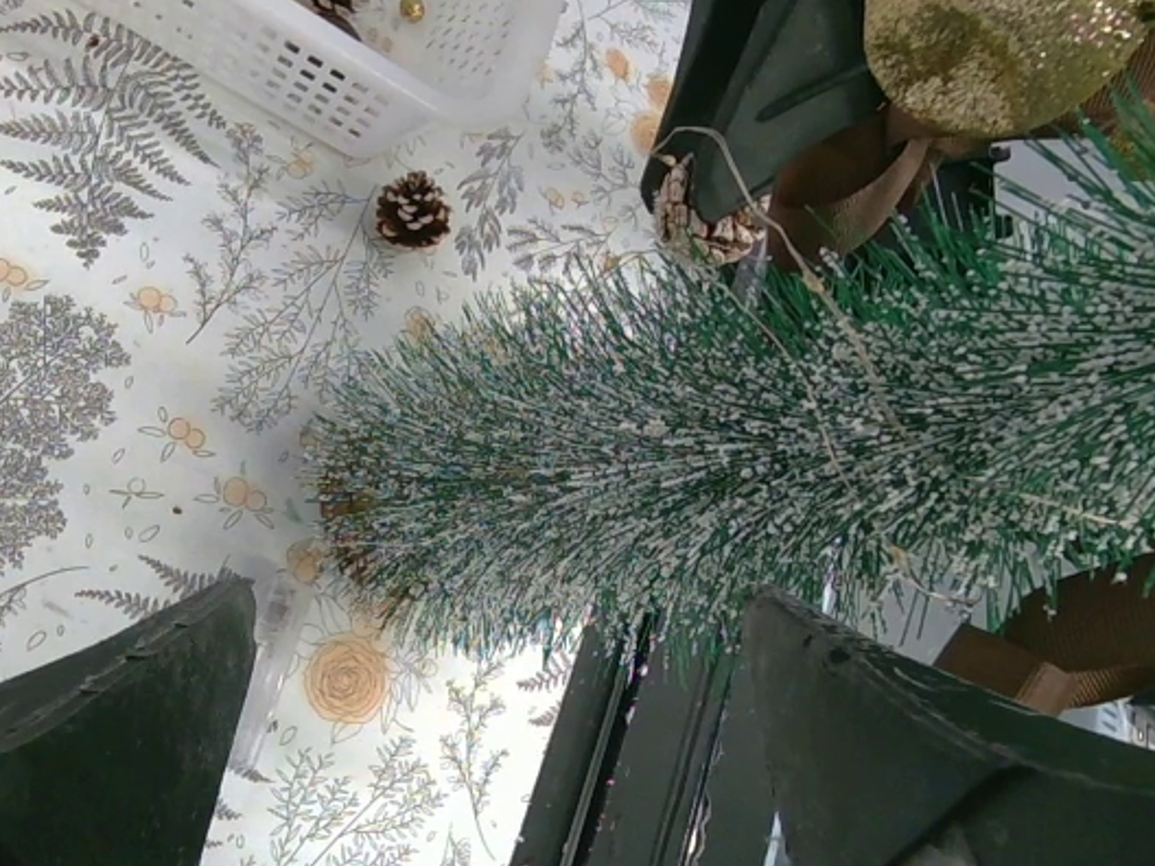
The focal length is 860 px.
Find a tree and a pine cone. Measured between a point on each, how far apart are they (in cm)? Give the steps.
Tree: at (965, 412), depth: about 14.3 cm
Pine cone: at (410, 213), depth: about 42.1 cm
Gap across the image: about 17.7 cm
Depth gap = 42.1 - 14.3 = 27.8 cm
Distance = sqrt(gap across the image^2 + depth gap^2) = sqrt(17.7^2 + 27.8^2) = 33.0 cm
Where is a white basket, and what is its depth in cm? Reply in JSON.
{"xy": [460, 66], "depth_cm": 41.6}
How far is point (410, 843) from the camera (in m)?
0.390
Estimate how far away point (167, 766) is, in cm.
11.2
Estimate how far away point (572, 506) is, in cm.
22.5
